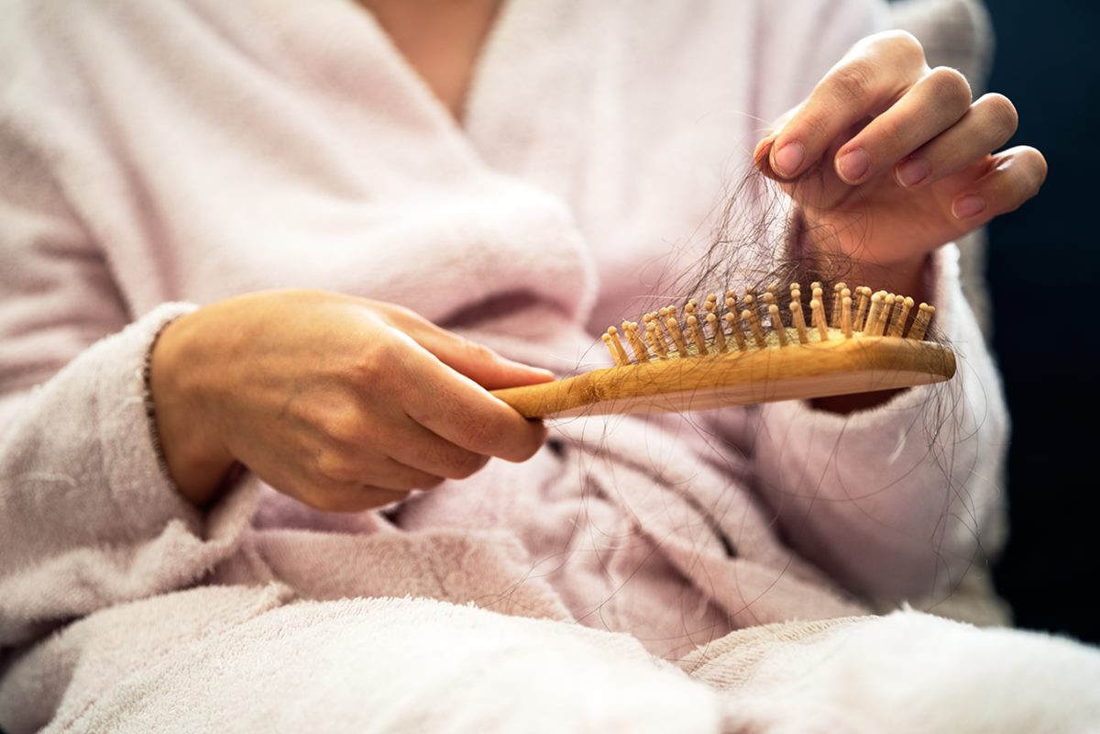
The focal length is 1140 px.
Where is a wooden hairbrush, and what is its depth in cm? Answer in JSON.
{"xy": [750, 356], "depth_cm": 39.8}
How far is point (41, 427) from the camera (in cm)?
52.0
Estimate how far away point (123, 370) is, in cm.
51.4
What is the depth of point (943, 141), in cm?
43.6
